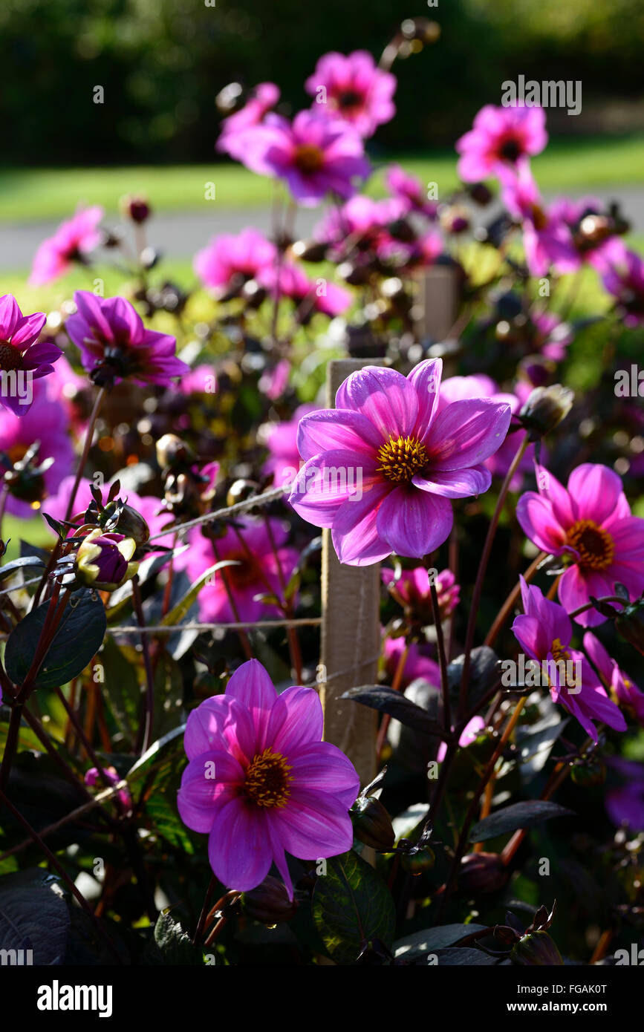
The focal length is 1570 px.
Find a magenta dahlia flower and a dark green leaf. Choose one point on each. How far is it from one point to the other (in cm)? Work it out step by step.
Magenta dahlia flower: at (264, 779), depth ~ 67.1 cm
Dark green leaf: at (352, 907), depth ~ 68.7 cm
Difference in the image plane ~ 7.0 cm
Depth difference = 68.7 - 67.1 = 1.6 cm
Total distance = sqrt(difference in the image plane**2 + depth difference**2) = sqrt(7.0**2 + 1.6**2) = 7.2 cm
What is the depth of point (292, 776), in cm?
67.2
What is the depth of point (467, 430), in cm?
67.5
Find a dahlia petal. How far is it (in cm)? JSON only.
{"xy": [240, 846], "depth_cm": 66.0}
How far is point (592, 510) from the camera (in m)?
0.776
